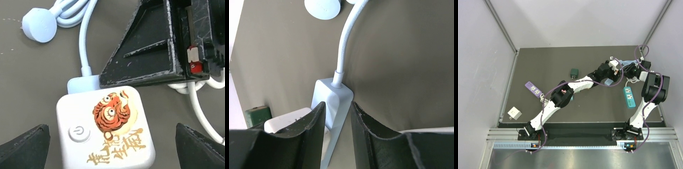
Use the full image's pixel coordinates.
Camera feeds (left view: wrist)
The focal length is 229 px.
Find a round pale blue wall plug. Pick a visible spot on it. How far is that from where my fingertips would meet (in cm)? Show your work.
Where the fingertips would meet: at (111, 129), depth ≈ 14.9 cm
Round pale blue wall plug: at (40, 25), depth ≈ 25.0 cm
Forward = object depth − fingertip depth = 25.0 − 14.9 = 10.1 cm
Right of the fingertips ≈ -7.8 cm
Down from the fingertips ≈ -10.2 cm
Distance = √(forward² + right² + down²) = √(10.1² + (-7.8)² + (-10.2)²) = 16.3 cm
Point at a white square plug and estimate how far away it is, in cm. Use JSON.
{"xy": [106, 137], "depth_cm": 13.8}
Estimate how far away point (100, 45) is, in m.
0.275
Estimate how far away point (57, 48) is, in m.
0.269
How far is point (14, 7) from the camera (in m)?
0.291
